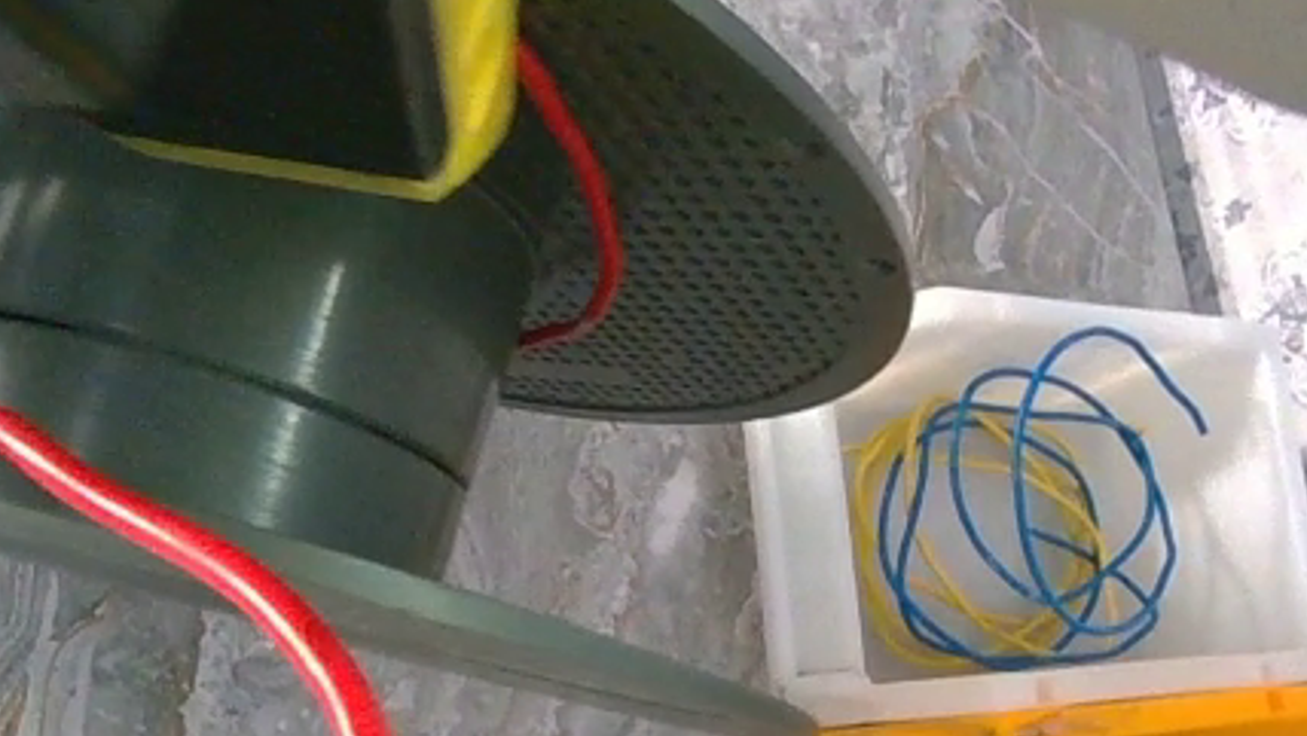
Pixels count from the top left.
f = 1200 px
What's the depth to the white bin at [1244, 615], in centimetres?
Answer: That's 40.0 centimetres.
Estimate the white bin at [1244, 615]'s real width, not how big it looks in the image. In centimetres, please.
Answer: Approximately 12.0 centimetres.
